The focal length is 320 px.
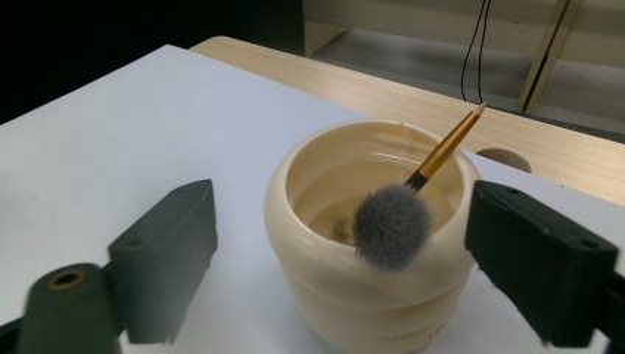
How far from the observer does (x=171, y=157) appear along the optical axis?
0.333m

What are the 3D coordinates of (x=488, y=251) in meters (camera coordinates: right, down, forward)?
(0.048, 0.020, 0.086)

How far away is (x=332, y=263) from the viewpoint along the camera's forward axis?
0.399 ft

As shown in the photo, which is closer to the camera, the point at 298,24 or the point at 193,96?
the point at 193,96

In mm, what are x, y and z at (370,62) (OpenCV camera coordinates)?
(323, -625, 1765)

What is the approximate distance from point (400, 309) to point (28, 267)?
0.962ft

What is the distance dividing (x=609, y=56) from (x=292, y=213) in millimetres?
1390

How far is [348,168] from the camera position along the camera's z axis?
193mm

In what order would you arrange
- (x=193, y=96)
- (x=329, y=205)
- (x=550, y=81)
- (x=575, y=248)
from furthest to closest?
(x=550, y=81), (x=193, y=96), (x=329, y=205), (x=575, y=248)

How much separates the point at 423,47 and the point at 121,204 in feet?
6.036

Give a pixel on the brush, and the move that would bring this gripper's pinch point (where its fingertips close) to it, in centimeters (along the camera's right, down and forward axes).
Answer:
(398, 214), offset (1.7, 0.5, -1.6)

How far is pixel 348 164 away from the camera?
0.191 metres

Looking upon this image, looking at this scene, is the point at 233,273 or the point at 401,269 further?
the point at 233,273

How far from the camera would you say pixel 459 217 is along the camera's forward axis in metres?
0.123

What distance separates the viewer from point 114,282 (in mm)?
62

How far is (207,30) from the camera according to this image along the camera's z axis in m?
0.951

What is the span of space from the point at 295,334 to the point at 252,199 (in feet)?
0.390

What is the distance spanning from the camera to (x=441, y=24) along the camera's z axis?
1.280 meters
